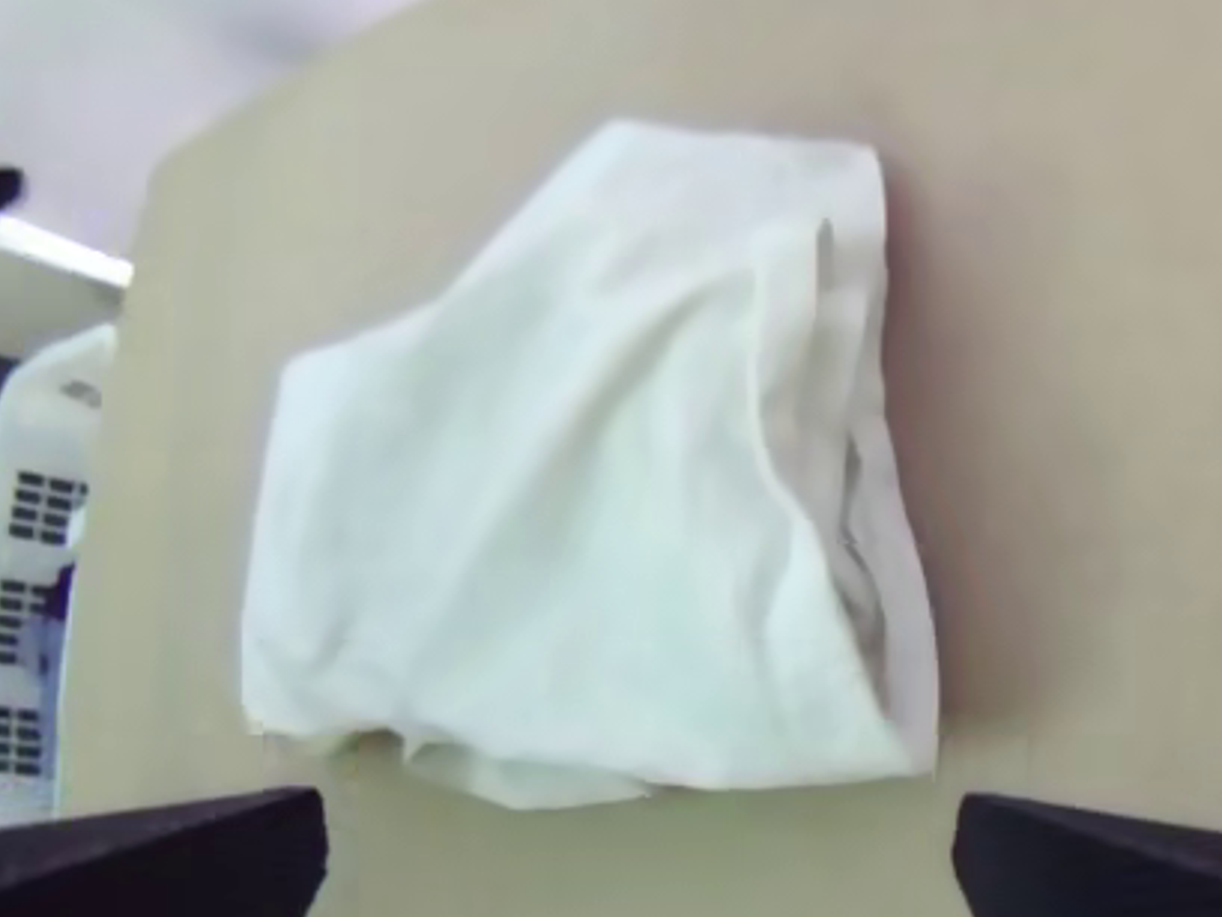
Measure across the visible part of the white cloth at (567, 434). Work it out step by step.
Physical size ≈ 20.7 cm
Endpoints: (546, 183), (599, 802)
Apparent size = √((599 − 546)² + (802 − 183)²) = 621 px
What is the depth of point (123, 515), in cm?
67.0
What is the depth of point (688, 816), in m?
0.332
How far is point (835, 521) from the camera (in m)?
0.263
